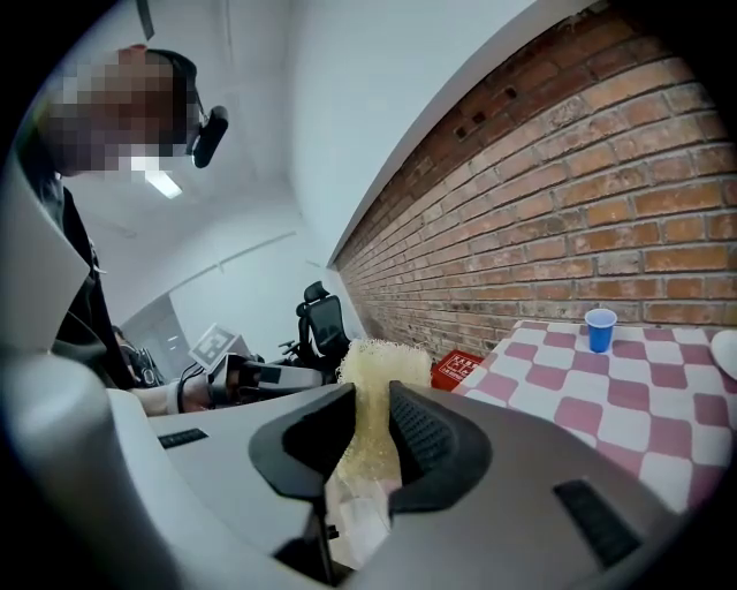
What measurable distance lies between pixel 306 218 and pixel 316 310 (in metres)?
1.392

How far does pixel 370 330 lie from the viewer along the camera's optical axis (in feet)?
7.757

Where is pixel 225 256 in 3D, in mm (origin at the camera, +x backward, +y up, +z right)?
(-2126, 608, -2154)

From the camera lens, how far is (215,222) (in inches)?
80.64

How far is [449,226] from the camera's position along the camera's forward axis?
0.620 metres

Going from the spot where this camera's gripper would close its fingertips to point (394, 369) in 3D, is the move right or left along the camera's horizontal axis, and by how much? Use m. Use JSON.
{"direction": "right", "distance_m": 0.024}

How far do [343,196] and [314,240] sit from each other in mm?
1576

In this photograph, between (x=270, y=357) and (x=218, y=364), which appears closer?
(x=218, y=364)

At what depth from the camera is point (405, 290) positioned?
1.116 m

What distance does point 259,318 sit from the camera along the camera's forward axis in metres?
2.314

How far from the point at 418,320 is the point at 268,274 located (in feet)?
7.388

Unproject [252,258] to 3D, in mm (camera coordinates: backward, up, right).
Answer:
(-2279, 573, -1742)

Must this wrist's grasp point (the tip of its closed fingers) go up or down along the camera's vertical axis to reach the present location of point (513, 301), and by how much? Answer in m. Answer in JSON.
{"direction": "up", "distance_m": 0.040}

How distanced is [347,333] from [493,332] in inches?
89.47

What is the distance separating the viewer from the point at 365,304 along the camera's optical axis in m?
2.048

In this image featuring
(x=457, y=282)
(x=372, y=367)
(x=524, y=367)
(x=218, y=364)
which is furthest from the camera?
(x=457, y=282)

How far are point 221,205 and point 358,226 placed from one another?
2.508 meters

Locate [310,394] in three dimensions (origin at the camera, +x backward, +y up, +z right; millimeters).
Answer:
(-82, -51, -31)

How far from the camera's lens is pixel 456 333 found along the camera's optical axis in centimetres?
83.1

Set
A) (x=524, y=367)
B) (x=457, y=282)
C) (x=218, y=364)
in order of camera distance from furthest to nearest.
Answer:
(x=457, y=282) → (x=524, y=367) → (x=218, y=364)

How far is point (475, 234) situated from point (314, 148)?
131.7 centimetres

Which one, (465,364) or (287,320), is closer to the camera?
(465,364)

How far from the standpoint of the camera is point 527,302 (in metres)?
0.450

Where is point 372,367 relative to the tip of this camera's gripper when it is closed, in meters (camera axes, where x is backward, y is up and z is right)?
(-0.013, 0.003, 0.008)

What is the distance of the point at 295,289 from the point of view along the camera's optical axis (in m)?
2.502

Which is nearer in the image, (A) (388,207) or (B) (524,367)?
(B) (524,367)

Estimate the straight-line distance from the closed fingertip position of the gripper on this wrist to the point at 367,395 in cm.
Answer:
1.5
